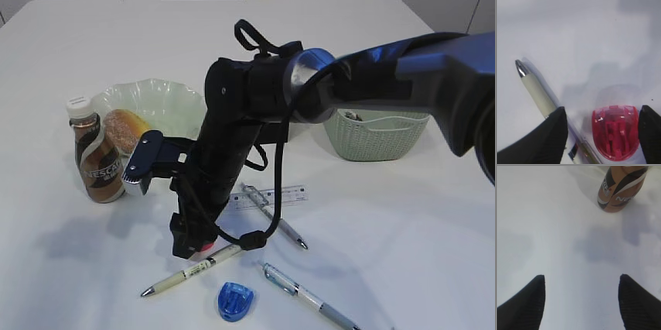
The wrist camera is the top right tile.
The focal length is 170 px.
If I wanted my jaws lined up with the cream pen at pixel <536, 90>, how far would I slide sideways, in cm? Round it.
Answer:
Roughly 5 centimeters left.
Would the gripper still be short of the cream pen at pixel <536, 90> after advancing 5 centimeters in the direction it points? Yes or no?
Answer:
no
The red pencil sharpener at pixel <615, 135> - right of the hand or not? Yes or no?
Answer:
yes
Please tell me if, in the camera image, the end effector must shift up or down to be aimed at the red pencil sharpener at pixel <615, 135>.
Answer:
I'd say down.
